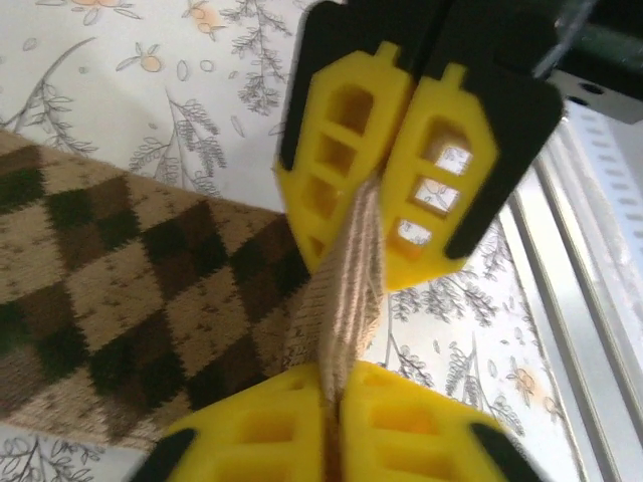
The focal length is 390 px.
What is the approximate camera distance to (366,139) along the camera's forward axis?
85 millimetres

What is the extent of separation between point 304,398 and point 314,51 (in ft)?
0.232

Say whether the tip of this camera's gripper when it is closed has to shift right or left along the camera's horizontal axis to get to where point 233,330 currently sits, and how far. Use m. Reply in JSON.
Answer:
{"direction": "left", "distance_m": 0.030}

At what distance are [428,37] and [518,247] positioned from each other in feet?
0.492

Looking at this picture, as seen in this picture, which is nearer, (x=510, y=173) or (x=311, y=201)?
(x=510, y=173)

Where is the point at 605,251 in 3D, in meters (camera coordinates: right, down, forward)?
(0.157, 0.006, 0.217)

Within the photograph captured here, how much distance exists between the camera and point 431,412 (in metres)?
0.070

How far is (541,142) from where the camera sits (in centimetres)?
6.9

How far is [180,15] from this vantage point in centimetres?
17.7

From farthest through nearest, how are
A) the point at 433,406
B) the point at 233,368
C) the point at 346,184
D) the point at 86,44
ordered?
the point at 86,44 → the point at 233,368 → the point at 346,184 → the point at 433,406

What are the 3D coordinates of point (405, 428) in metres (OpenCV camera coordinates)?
(0.015, 0.035, 0.072)

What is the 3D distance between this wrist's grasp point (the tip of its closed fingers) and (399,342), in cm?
6.3

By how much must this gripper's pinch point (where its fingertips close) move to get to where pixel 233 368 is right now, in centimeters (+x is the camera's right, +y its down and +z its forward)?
(-2.9, 0.3, 2.2)

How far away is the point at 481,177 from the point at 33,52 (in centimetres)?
16.6

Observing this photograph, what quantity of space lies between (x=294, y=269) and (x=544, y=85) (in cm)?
8.8

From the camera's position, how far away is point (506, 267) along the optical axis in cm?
18.6

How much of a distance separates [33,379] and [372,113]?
0.349ft

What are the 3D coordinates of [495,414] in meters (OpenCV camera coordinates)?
(0.067, 0.068, 0.153)

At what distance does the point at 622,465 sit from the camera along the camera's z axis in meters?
0.165

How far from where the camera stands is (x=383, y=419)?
69 mm

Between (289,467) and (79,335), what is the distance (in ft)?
0.265

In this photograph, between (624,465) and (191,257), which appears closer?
(191,257)

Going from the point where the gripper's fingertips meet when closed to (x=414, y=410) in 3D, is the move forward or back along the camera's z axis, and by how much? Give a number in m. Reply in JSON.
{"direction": "back", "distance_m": 0.023}

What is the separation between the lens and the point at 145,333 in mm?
112

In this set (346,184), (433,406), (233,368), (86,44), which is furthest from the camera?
(86,44)

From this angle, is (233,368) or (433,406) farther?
(233,368)

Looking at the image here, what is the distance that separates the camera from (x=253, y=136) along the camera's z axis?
6.51 inches
